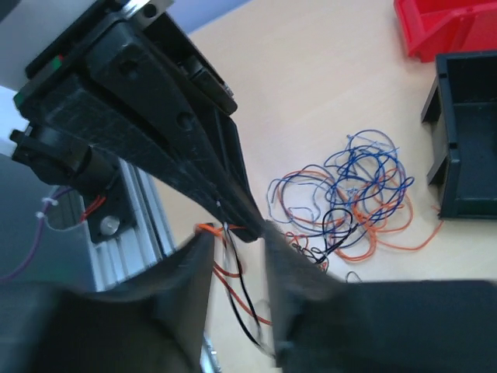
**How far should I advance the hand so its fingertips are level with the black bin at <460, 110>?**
0.241 m

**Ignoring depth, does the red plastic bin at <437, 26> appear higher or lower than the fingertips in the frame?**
higher

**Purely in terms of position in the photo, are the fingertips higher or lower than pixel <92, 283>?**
higher

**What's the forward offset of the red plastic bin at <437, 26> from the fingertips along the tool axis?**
0.311 m

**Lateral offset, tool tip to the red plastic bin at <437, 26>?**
right by 0.239 m

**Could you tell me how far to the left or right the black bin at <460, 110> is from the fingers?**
right by 0.274 m

